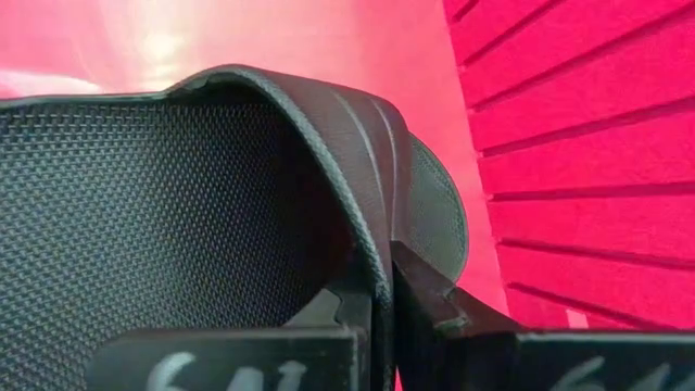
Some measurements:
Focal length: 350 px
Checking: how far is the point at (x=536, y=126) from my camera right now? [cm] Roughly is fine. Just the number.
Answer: 21
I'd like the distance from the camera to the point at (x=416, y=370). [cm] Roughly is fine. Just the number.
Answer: 7
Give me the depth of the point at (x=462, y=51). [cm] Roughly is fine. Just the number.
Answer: 24
